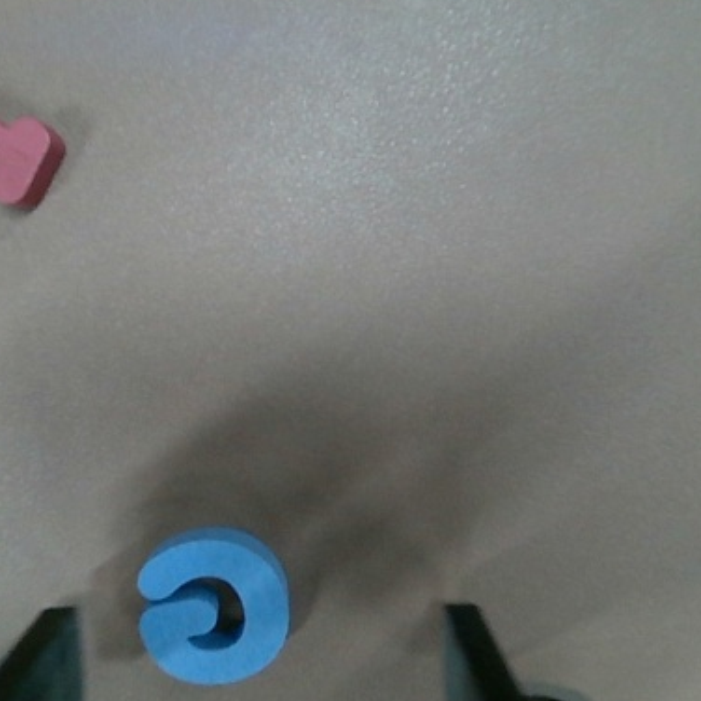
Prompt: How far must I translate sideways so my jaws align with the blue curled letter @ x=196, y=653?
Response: left 0.5 inches

